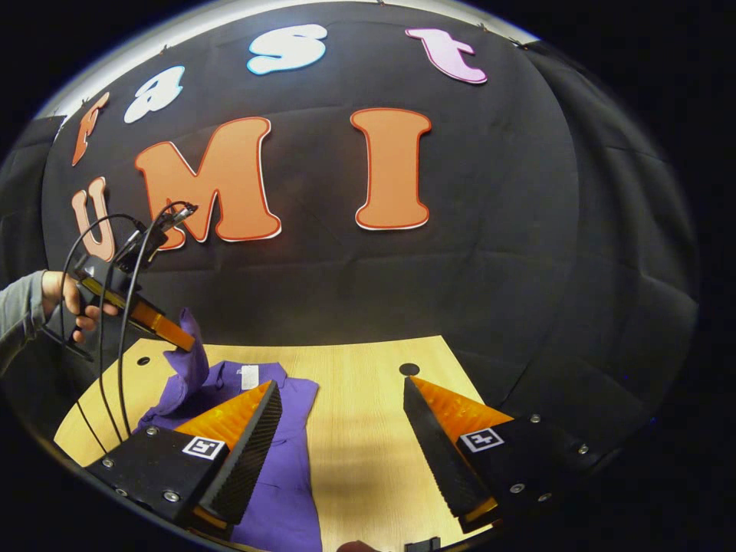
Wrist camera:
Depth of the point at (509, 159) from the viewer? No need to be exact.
0.45 meters from the camera.

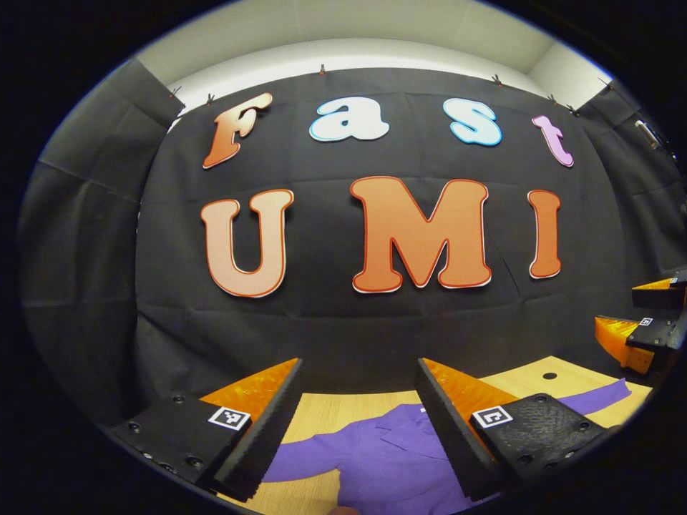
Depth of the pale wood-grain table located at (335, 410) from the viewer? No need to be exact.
0.57 meters from the camera.

